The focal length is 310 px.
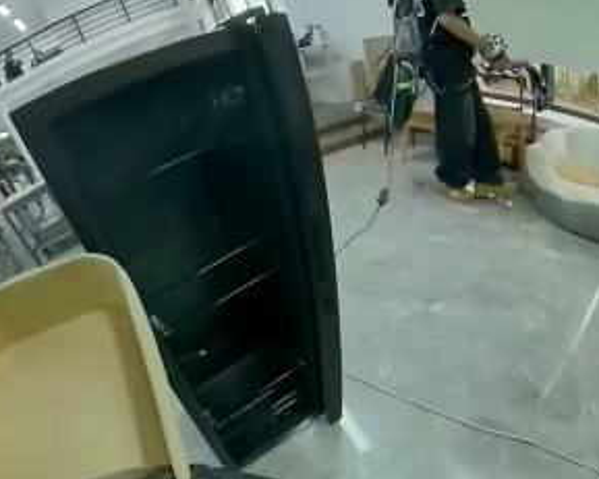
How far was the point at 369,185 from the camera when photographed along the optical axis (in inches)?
100.11

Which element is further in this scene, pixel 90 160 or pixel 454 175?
pixel 454 175

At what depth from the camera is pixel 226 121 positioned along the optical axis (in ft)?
1.79

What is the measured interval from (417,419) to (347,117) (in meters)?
3.37

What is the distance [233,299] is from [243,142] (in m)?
0.31

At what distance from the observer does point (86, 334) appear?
0.453ft

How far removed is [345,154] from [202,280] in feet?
9.65

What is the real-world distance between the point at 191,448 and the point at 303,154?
97.1cm

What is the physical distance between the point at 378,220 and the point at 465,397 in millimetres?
1237

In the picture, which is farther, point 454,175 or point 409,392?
point 454,175

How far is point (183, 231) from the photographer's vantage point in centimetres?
55.3

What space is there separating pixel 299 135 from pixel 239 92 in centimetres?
12.4

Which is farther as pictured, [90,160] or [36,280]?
[90,160]

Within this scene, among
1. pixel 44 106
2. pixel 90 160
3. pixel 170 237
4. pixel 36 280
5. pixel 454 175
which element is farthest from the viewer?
pixel 454 175

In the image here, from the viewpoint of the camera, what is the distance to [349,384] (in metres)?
1.08

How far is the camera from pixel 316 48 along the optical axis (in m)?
3.93

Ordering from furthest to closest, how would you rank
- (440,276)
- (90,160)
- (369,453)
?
(440,276) > (369,453) > (90,160)

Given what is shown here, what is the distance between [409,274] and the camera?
5.179 ft

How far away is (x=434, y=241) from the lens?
1.79 metres

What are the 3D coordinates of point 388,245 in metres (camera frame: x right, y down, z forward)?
(0.487, 0.026, 1.813)

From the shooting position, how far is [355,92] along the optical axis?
13.071ft

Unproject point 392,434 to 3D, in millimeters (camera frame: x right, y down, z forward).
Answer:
(330, 581, 904)

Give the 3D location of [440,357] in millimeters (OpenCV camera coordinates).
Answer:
(541, 405, 1143)
